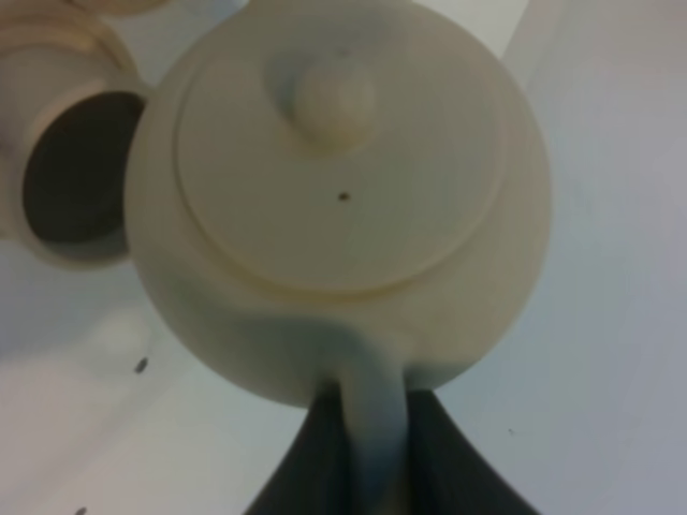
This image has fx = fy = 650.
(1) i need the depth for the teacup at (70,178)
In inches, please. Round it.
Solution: roughly 7 in
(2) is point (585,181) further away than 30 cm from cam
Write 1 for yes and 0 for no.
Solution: 1
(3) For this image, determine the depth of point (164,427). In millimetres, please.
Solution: roughly 345 mm
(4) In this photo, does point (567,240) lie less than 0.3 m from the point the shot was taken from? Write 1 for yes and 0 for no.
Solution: 0
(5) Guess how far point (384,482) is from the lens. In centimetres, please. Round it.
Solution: roughly 10 cm
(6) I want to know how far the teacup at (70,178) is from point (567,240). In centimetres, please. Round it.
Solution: roughly 35 cm
